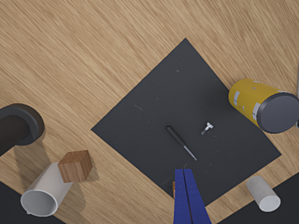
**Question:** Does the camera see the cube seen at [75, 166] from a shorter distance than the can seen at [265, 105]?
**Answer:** No.

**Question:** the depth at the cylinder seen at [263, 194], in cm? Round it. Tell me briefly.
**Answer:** The cylinder seen at [263, 194] is at a depth of 40 centimetres.

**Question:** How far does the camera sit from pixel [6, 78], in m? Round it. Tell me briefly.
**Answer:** Measured from the camera, pixel [6, 78] is 0.38 metres away.

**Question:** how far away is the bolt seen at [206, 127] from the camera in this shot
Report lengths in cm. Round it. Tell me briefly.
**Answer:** The bolt seen at [206, 127] has a depth from the camera of 39 centimetres.

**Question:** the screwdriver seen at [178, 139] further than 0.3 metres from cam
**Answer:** Yes.

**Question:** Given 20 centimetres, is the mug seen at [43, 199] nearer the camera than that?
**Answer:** No.

